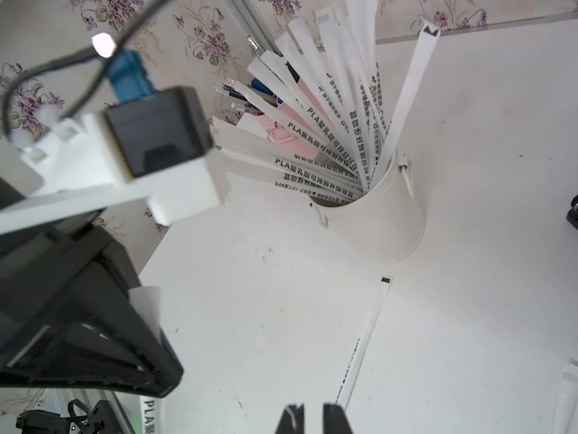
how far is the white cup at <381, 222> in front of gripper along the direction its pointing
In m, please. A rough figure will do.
The white cup at <381, 222> is 0.23 m ahead.
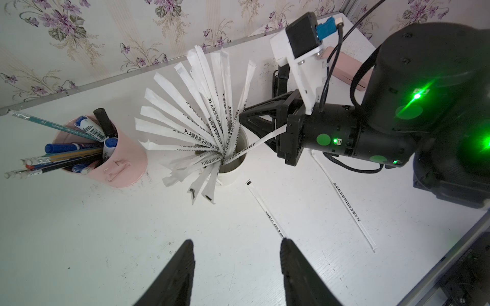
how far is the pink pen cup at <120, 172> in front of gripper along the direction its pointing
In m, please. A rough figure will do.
The pink pen cup at <120, 172> is 0.19 m ahead.
